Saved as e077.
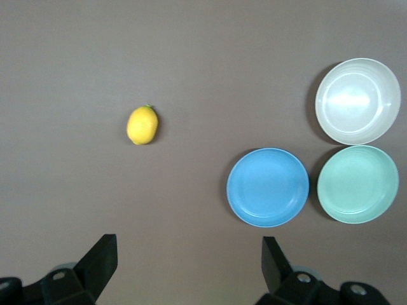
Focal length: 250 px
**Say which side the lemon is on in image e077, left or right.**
left

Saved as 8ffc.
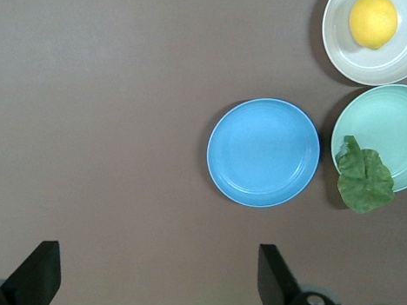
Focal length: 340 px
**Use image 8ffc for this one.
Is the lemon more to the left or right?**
right

